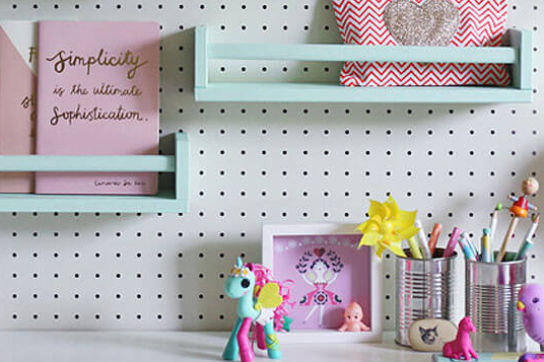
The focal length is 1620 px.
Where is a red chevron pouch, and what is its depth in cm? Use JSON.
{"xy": [424, 27], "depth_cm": 191.1}
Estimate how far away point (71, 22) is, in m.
1.94
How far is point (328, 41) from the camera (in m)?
1.94
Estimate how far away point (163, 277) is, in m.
1.93
